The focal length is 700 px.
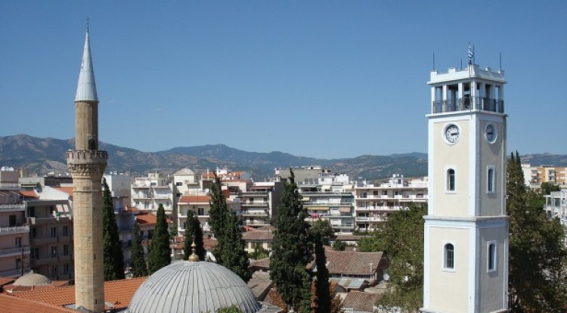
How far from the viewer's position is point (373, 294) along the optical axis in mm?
45312

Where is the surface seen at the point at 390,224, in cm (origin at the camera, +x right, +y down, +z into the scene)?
(757, 479, 4941)

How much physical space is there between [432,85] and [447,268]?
23.6 ft

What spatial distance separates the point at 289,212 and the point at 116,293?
9.62 meters

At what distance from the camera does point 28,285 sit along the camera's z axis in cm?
3656

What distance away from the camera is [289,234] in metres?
36.1

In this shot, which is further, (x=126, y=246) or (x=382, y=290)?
(x=126, y=246)

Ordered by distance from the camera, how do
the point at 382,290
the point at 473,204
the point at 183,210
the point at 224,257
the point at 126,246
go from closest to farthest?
1. the point at 473,204
2. the point at 224,257
3. the point at 382,290
4. the point at 126,246
5. the point at 183,210

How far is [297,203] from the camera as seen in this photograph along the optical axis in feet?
121

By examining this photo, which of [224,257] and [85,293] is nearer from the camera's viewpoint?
[85,293]

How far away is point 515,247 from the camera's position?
99.3 ft

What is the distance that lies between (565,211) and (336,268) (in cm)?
3611

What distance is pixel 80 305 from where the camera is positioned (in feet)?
97.5

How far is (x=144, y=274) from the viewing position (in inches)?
1788

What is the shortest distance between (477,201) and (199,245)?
21675mm

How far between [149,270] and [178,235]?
116 ft

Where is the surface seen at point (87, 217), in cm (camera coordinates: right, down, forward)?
(-836, 259, 2975)

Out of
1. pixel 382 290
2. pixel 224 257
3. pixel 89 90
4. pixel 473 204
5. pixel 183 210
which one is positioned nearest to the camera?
pixel 473 204

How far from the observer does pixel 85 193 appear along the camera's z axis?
1185 inches

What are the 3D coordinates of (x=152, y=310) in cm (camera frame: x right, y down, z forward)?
(-438, 513, 2328)

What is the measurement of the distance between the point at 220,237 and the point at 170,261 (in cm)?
400

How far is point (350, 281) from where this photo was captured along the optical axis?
52.4m
